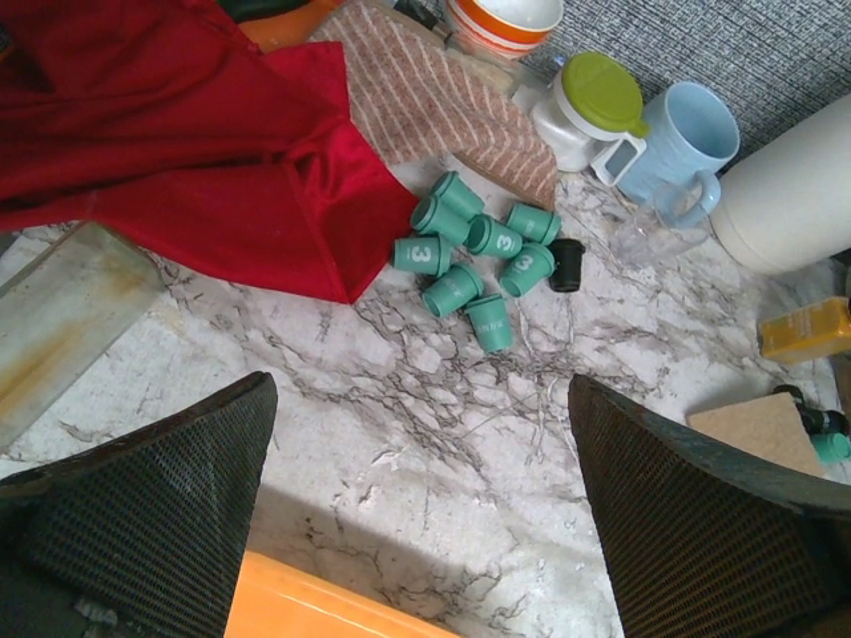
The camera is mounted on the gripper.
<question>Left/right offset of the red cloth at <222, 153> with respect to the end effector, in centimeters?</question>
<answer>14.1 left</answer>
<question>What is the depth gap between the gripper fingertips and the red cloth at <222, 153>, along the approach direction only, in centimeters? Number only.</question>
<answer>25.4</answer>
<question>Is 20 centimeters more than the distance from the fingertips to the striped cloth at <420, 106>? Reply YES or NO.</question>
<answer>NO</answer>
